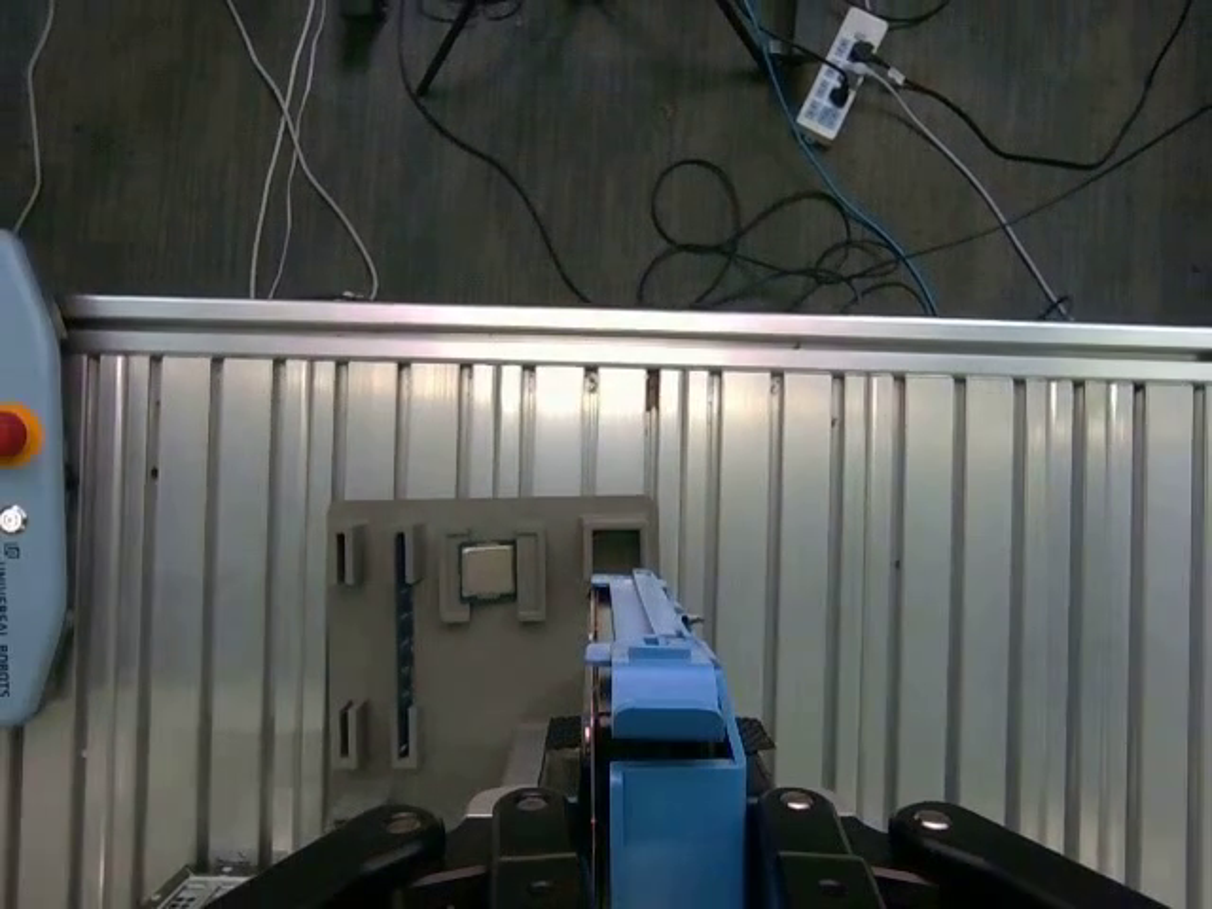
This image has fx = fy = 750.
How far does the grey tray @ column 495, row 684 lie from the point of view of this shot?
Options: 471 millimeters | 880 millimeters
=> 471 millimeters
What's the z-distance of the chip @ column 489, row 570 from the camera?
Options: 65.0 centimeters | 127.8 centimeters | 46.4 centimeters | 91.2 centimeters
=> 46.4 centimeters
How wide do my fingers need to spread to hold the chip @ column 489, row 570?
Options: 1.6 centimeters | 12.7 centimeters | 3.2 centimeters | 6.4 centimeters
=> 3.2 centimeters
